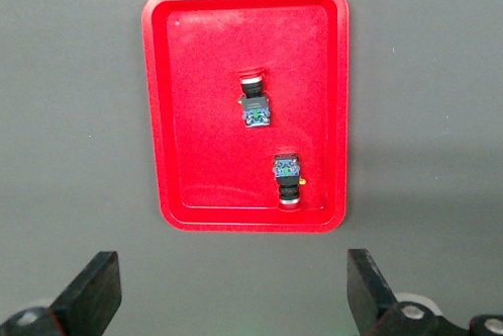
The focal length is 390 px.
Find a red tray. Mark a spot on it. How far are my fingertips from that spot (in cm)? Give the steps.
Where the fingertips would meet: pixel (235, 276), depth ~ 16.4 cm
Red tray: pixel (195, 83), depth ~ 54.9 cm
Forward = object depth - fingertip depth = 54.9 - 16.4 = 38.5 cm
Right of the fingertips ~ -8.0 cm
Down from the fingertips ~ -12.4 cm
Distance = sqrt(forward**2 + right**2 + down**2) = sqrt(38.5**2 + (-8.0)**2 + (-12.4)**2) = 41.2 cm
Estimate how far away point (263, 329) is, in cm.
62.8
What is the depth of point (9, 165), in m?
0.607
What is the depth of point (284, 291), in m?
0.609
